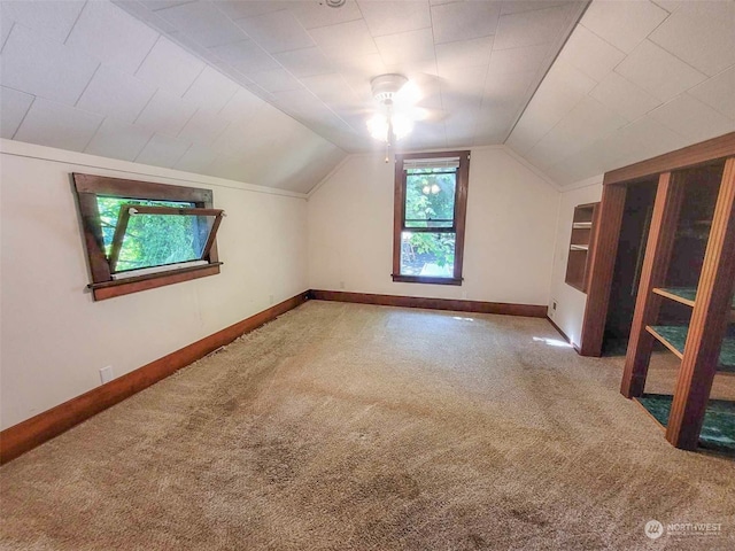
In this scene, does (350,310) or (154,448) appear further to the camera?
(350,310)

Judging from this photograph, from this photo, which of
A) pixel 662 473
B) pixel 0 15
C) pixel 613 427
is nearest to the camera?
pixel 0 15

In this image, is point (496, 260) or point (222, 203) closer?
point (222, 203)

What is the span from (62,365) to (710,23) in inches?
149

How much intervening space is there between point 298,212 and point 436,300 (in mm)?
2619

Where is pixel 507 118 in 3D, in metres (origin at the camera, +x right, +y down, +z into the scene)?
(1.42, -1.59, 3.02)

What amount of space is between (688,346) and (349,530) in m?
2.19

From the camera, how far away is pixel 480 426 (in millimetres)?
2025

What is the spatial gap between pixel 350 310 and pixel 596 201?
332 centimetres

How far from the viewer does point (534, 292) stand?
14.1ft

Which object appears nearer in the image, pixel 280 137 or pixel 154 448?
pixel 154 448

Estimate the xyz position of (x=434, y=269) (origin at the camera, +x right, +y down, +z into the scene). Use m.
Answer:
(1.06, -0.10, 4.67)

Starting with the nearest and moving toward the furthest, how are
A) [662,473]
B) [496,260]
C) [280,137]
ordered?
[662,473]
[280,137]
[496,260]

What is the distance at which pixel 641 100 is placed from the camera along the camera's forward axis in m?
1.70

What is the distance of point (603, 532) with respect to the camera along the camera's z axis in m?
1.32

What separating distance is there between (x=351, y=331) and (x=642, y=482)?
2.78 meters

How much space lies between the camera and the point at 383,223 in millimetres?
4715

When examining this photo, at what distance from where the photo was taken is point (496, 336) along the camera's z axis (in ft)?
11.8

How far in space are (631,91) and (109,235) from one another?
354 centimetres

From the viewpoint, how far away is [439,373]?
2740mm

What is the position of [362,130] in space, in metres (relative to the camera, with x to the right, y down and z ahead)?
(-0.06, -1.65, 3.38)

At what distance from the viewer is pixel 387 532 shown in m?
1.33

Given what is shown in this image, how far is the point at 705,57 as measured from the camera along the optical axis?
1.27 m
